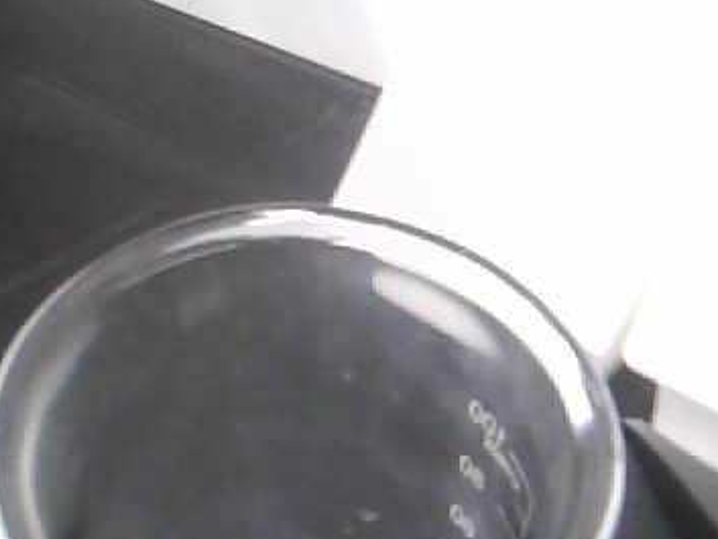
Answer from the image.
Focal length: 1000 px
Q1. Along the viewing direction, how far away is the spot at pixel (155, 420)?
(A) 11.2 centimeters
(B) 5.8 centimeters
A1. (A)

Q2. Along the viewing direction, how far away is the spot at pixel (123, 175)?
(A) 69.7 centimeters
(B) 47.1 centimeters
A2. (A)

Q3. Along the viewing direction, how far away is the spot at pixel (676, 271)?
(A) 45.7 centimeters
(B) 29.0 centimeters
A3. (A)

